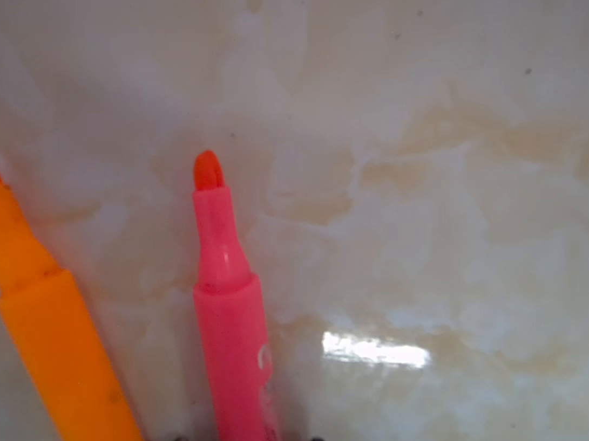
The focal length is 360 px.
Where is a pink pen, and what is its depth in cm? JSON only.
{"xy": [229, 299], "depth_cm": 7.5}
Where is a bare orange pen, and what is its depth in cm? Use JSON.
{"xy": [41, 305], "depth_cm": 7.3}
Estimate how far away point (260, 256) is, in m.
0.09
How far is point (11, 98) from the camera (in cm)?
7.4
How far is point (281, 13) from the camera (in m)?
0.07
